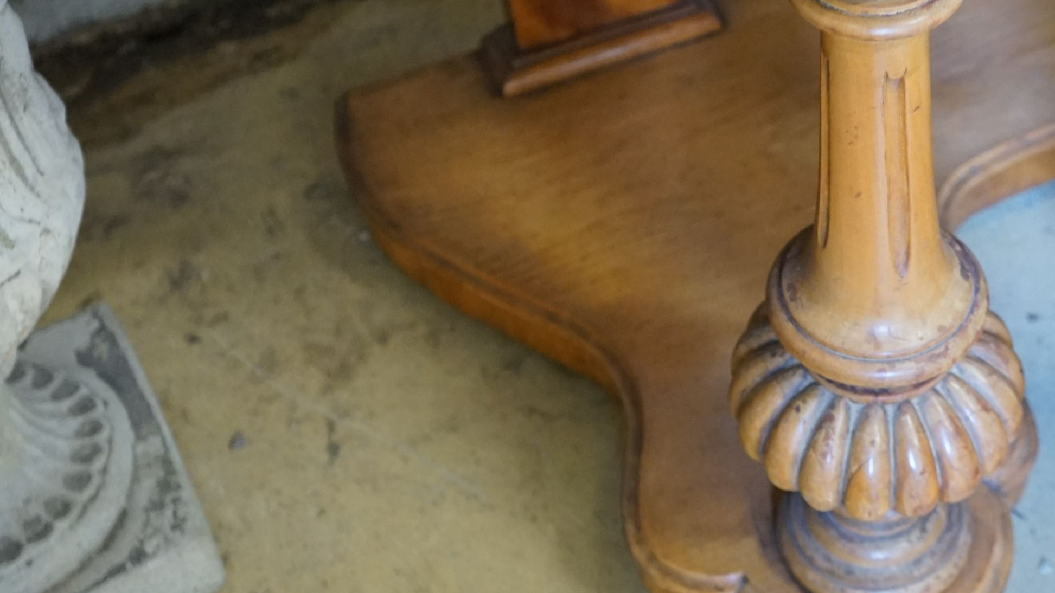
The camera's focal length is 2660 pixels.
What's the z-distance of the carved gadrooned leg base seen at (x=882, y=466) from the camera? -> 1.55 meters
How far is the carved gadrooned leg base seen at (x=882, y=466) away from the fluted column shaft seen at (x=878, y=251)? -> 0.15 meters
